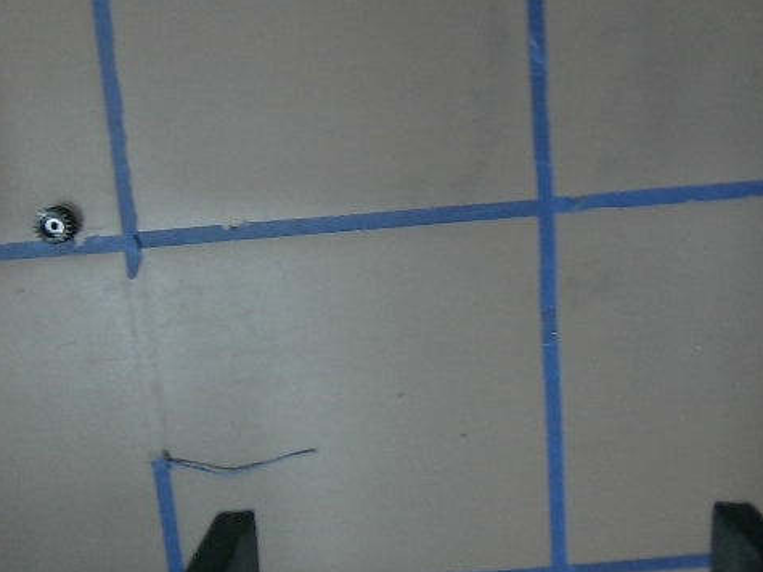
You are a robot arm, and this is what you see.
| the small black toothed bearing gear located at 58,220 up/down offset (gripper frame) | Up 46 mm. |
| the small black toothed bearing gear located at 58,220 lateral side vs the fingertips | Left. |
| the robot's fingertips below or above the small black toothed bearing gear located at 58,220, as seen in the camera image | Below. |
